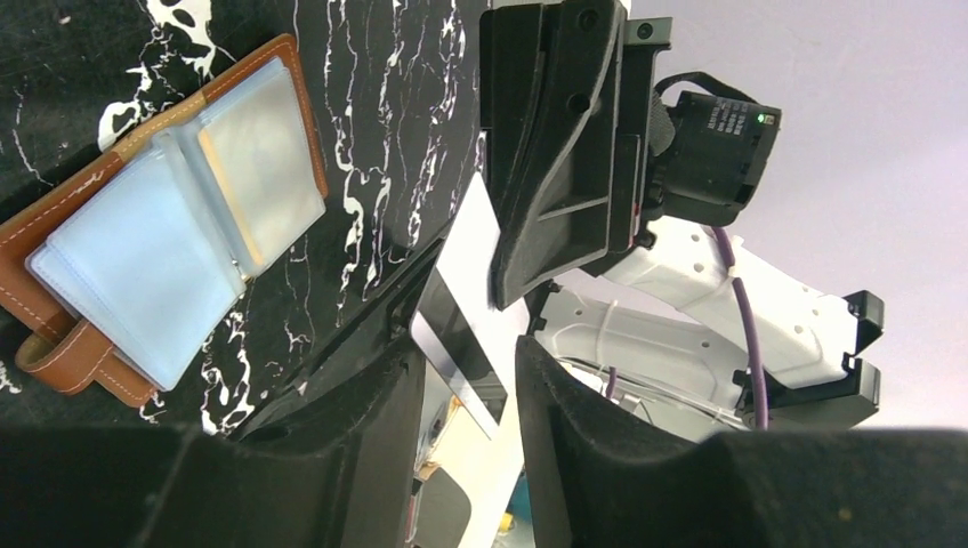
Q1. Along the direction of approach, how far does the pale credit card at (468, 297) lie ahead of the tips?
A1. 0.8 cm.

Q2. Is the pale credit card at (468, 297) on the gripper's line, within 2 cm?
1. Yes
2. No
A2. 1.

